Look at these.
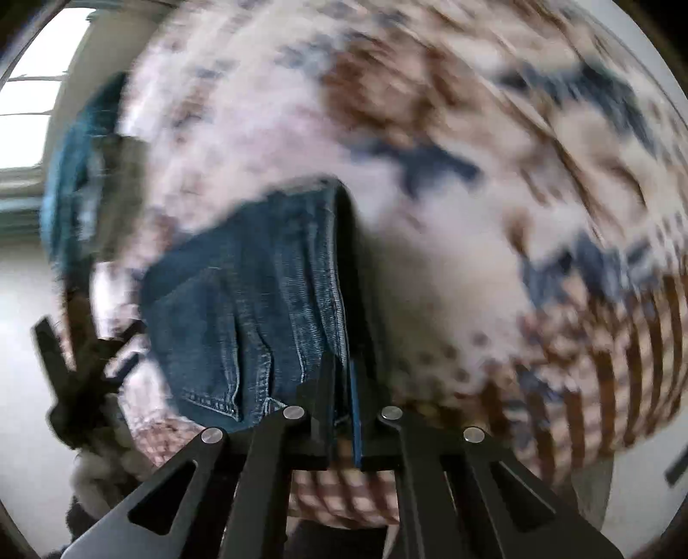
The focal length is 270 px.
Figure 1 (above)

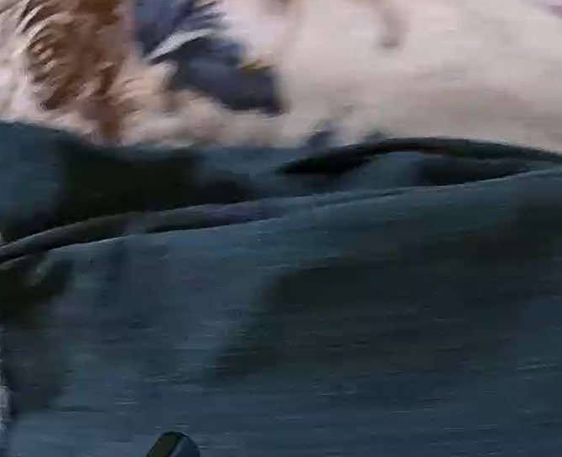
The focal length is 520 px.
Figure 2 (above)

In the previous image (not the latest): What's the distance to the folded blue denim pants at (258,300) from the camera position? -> around 18.4 centimeters
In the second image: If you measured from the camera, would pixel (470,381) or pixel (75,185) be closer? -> pixel (470,381)
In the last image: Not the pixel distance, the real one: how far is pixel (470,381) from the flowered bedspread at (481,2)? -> around 12.7 centimeters
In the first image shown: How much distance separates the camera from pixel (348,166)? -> around 20.3 centimeters
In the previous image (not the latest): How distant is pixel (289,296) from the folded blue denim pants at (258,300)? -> around 3.1 centimeters
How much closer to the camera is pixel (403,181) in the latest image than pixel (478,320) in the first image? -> 2.3 centimeters
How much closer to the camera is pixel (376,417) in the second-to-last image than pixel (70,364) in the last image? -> 8.5 centimeters
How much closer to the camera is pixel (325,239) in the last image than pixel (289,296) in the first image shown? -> 3.3 centimeters
